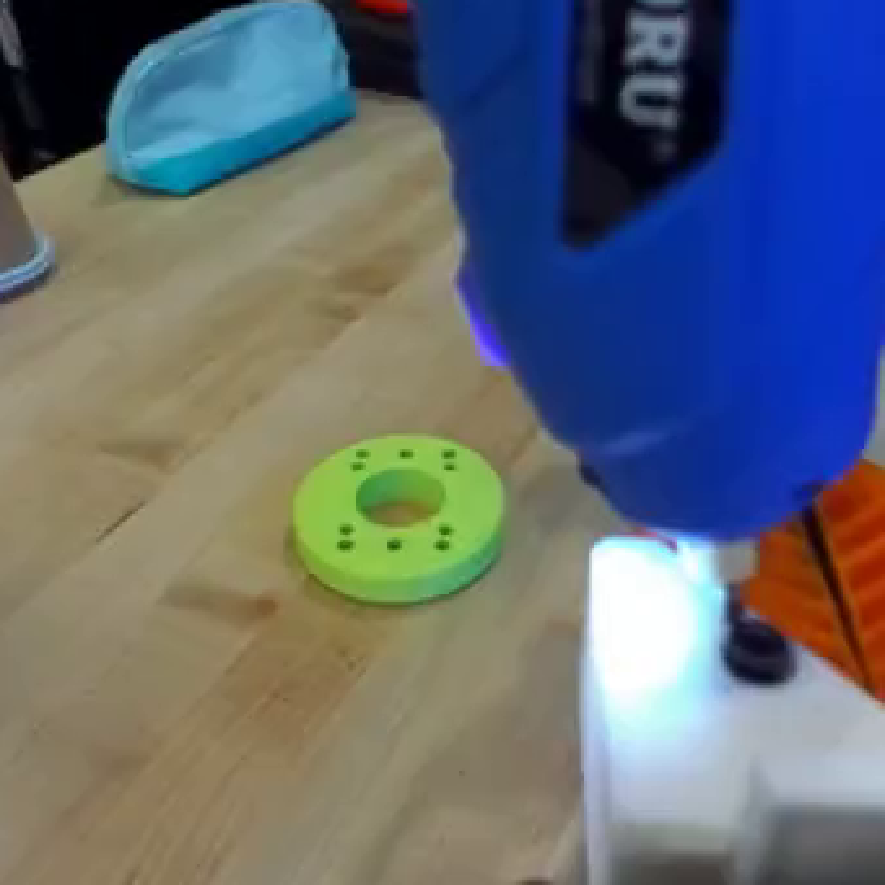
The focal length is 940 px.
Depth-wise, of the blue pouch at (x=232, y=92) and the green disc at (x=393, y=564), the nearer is the green disc.
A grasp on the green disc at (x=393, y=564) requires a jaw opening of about 8.5 centimetres.
